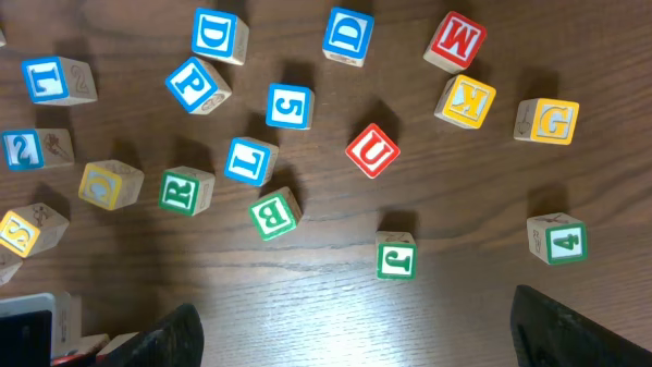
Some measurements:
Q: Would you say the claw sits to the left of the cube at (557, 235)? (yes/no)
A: yes
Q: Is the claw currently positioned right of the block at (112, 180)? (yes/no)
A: yes
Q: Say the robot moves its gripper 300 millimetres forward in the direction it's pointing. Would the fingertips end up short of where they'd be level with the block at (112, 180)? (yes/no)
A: no
